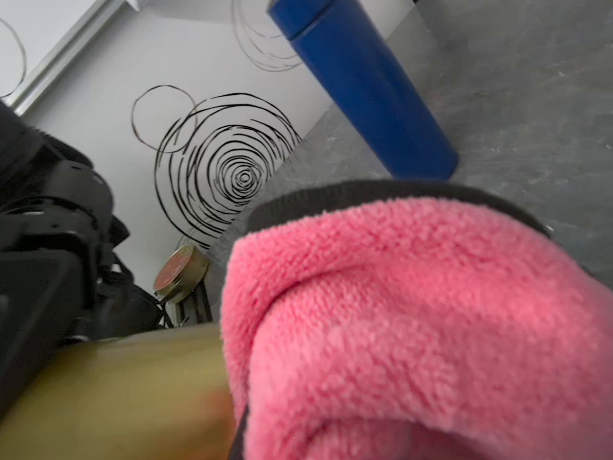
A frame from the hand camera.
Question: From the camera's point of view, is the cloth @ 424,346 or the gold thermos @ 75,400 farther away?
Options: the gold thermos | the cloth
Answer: the gold thermos

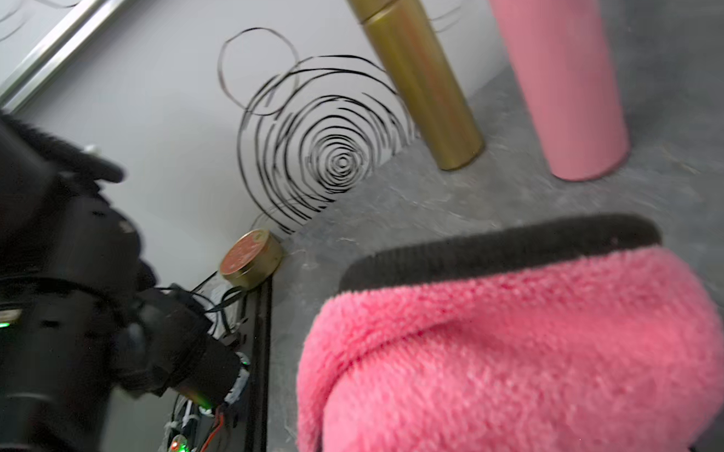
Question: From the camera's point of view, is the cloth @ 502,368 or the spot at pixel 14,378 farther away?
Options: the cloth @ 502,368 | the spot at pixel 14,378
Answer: the spot at pixel 14,378

